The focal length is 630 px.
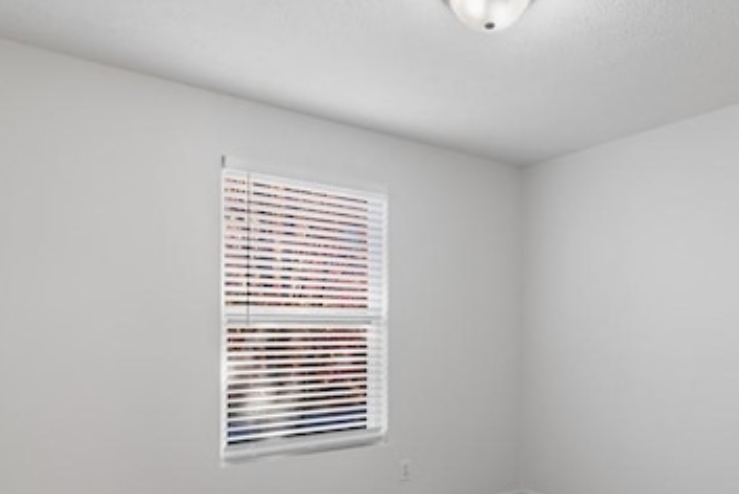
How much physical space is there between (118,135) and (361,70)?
46.3 inches

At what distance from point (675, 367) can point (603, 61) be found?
5.88 feet

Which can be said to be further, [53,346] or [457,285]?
[457,285]

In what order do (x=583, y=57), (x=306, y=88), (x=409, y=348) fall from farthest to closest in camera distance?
(x=409, y=348) → (x=306, y=88) → (x=583, y=57)

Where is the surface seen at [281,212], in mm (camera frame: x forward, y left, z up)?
(3668, 468, 175)

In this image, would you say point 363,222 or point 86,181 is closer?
point 86,181

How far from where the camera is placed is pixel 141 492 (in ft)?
10.1

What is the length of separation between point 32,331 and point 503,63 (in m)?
2.40

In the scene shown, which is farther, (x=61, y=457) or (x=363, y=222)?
(x=363, y=222)

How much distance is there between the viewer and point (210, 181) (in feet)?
11.3

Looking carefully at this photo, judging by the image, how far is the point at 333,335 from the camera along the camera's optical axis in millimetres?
3761

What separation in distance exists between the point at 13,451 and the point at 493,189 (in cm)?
322

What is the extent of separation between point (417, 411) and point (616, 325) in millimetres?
1399

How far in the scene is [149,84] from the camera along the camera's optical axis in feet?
11.0

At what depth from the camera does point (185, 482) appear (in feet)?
10.4

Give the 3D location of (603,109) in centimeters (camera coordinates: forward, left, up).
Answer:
(349, -132, 76)

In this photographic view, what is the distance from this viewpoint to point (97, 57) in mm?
3153

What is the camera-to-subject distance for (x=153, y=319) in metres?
3.21

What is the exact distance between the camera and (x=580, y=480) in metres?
3.95

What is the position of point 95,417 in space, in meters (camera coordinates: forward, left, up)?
(3.00, 1.23, -0.79)

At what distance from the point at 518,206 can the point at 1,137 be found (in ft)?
10.3

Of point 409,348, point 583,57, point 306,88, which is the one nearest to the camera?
point 583,57

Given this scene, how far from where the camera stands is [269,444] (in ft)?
11.3
